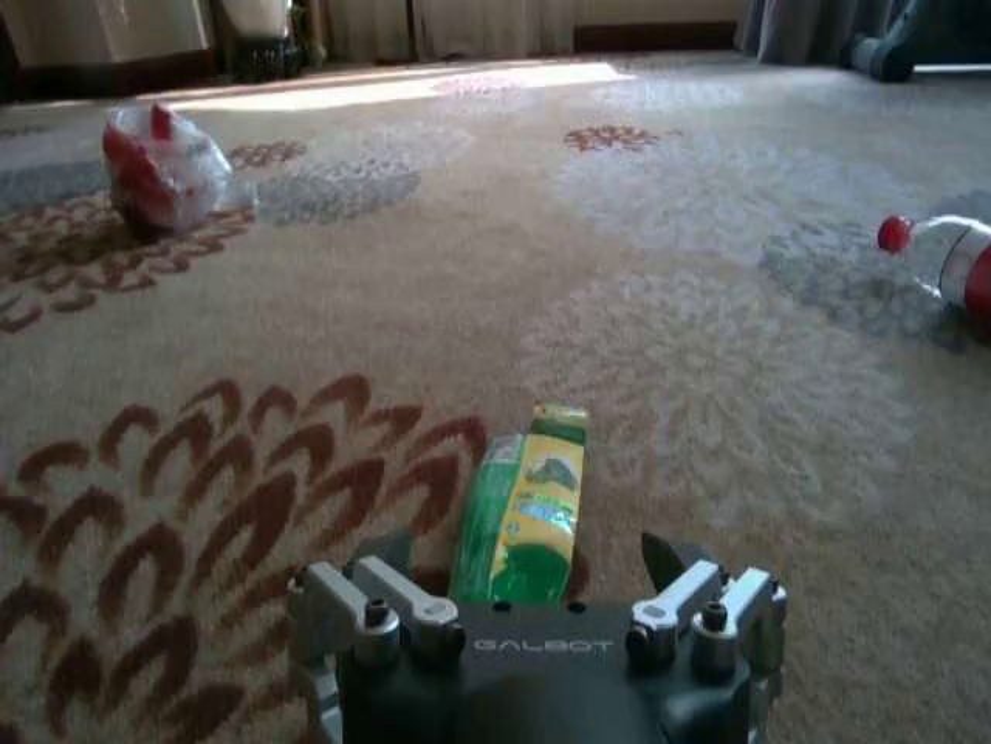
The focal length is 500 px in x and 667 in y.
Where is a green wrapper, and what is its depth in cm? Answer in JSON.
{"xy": [524, 521], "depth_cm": 28.7}
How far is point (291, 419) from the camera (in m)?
0.418
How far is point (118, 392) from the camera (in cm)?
45.6
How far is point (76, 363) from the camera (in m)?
0.500
